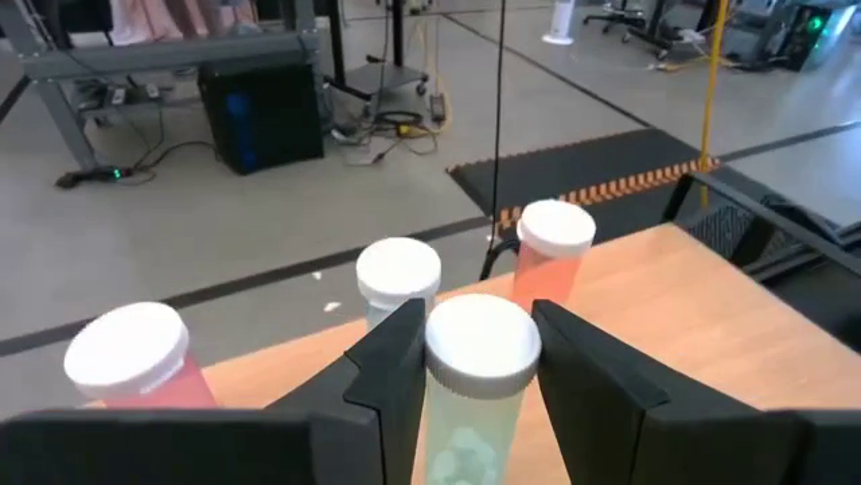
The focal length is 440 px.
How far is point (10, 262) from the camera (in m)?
1.625
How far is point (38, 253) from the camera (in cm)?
166.1
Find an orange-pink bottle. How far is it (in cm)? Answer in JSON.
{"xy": [552, 249], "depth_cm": 15.2}
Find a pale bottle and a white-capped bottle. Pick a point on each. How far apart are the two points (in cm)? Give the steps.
Pale bottle: pixel (470, 391), depth ~ 9.3 cm
White-capped bottle: pixel (398, 271), depth ~ 13.7 cm
Difference in the image plane ~ 3.0 cm
Depth difference = 13.7 - 9.3 = 4.4 cm
Distance = sqrt(difference in the image plane**2 + depth difference**2) = sqrt(3.0**2 + 4.4**2) = 5.3 cm
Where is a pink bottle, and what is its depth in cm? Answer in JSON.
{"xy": [135, 357], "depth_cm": 10.8}
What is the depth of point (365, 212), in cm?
191.5
